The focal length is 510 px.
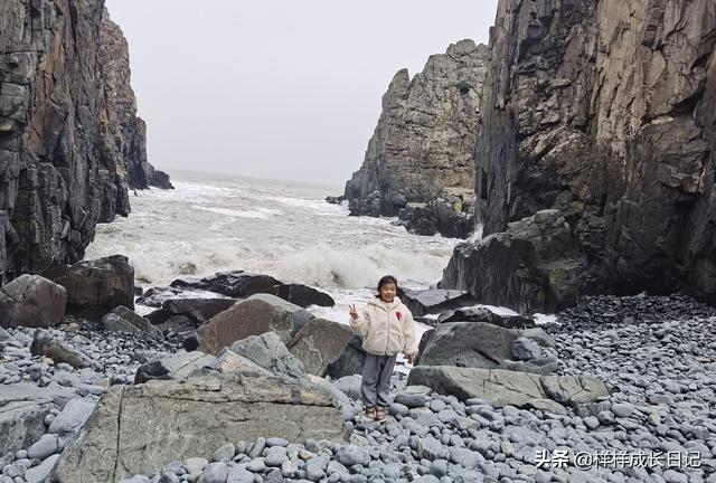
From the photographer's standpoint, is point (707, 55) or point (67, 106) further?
point (67, 106)

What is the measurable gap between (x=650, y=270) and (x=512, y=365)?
355 inches

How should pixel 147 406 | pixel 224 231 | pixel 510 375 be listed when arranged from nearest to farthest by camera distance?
pixel 147 406
pixel 510 375
pixel 224 231

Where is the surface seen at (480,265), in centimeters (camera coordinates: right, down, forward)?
(420, 83, 1738)

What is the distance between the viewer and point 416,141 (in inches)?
2459

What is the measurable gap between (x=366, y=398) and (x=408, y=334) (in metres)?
0.83

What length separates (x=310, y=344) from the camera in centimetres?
850

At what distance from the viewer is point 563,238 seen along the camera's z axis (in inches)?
615

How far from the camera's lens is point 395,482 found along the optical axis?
156 inches

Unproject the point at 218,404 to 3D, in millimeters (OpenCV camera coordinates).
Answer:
(-1224, 1430, 4449)

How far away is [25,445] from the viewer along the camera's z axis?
14.7ft

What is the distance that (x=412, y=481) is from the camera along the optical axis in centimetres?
403

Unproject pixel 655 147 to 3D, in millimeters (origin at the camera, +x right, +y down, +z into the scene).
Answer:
(8594, -2735, 14648)

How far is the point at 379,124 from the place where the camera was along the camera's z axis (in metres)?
76.0

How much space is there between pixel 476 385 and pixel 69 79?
74.3 ft

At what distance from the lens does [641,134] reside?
50.5 ft

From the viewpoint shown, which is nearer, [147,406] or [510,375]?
[147,406]

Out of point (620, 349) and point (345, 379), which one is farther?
point (620, 349)

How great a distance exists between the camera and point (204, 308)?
45.8 feet

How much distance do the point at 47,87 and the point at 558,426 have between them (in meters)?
19.7

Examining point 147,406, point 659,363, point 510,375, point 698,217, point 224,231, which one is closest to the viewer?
point 147,406

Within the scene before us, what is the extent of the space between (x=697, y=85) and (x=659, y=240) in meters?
4.38

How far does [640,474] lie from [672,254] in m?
11.5
